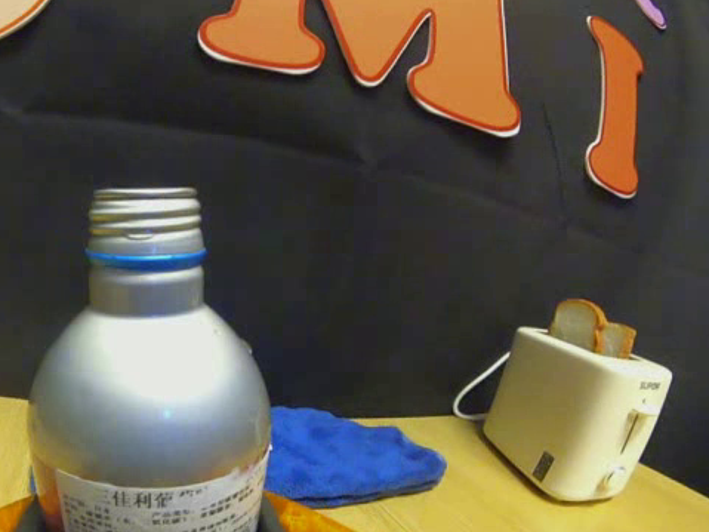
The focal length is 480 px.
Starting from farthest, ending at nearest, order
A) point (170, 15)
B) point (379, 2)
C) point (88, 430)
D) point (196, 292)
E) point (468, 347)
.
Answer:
point (468, 347) > point (379, 2) > point (170, 15) > point (196, 292) > point (88, 430)

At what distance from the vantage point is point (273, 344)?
1.359 ft

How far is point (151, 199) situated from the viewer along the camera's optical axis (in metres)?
0.09

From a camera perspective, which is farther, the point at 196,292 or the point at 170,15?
the point at 170,15

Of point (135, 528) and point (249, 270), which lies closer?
point (135, 528)

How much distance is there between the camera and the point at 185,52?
0.32 m

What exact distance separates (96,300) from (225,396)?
0.04 meters

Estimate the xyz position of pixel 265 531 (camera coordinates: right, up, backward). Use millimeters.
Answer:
(-17, -84, -114)

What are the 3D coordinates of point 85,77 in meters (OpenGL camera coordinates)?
(-0.184, 0.167, -0.287)

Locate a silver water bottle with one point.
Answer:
(148, 421)

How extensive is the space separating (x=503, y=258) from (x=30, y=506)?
51.5 centimetres

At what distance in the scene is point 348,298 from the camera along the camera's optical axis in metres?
0.44

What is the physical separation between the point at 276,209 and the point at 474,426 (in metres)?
0.40

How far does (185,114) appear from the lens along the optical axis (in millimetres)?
330

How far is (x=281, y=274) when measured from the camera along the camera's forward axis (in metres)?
0.40

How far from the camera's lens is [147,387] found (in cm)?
8.3

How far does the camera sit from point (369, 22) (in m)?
0.39

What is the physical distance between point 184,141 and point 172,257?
279mm
